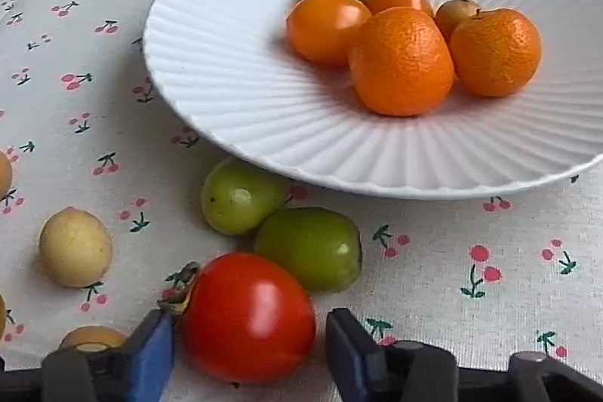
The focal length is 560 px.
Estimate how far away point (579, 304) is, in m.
0.155
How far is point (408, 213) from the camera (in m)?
0.188
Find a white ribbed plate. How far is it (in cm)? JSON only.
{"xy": [222, 62], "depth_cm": 21.7}
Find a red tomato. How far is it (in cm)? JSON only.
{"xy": [247, 325], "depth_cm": 13.1}
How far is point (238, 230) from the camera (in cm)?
18.1
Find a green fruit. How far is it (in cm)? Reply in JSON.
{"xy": [314, 243], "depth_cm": 16.5}
